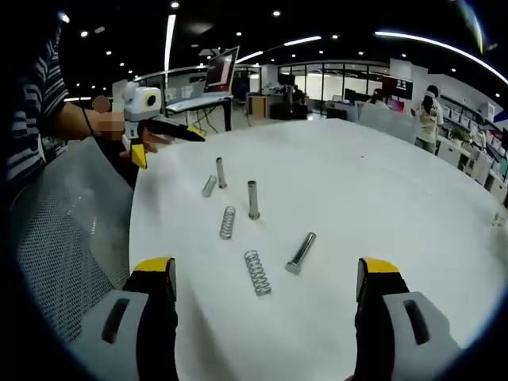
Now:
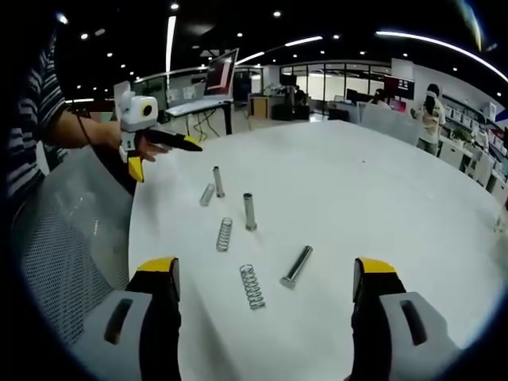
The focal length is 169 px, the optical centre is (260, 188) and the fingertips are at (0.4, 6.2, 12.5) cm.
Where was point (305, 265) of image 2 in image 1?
[309, 251]
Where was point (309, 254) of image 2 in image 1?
[313, 240]
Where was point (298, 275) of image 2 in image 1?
[302, 261]
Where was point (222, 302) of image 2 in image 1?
[226, 289]
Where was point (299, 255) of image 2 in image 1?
[303, 242]
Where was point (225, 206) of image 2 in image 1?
[227, 197]
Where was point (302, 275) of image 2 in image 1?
[307, 261]
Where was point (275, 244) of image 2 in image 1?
[278, 231]
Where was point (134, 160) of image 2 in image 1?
[137, 148]
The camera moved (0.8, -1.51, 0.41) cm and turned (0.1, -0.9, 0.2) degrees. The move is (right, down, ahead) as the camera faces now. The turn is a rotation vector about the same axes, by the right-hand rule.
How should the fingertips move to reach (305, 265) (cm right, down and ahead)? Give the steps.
Same point in image 1: (309, 251)
Lens distortion: too large to triangulate
Depth: about 18.1 cm
Right of the camera: about 5.3 cm
Down from the camera: about 9.2 cm
Offset = (right, down, depth) - fingertips = (5.3, 9.2, 18.1) - (0.4, 6.2, 12.5) = (4.9, 3.0, 5.6) cm
Would closing now pinch that exact spot? no
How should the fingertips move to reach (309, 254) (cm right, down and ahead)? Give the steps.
Same point in image 1: (313, 240)
Lens distortion: too large to triangulate
Depth: about 19.1 cm
Right of the camera: about 6.1 cm
Down from the camera: about 8.2 cm
Offset = (right, down, depth) - fingertips = (6.1, 8.2, 19.1) - (0.4, 6.2, 12.5) = (5.7, 2.0, 6.6) cm
Would closing now pinch that exact spot? no
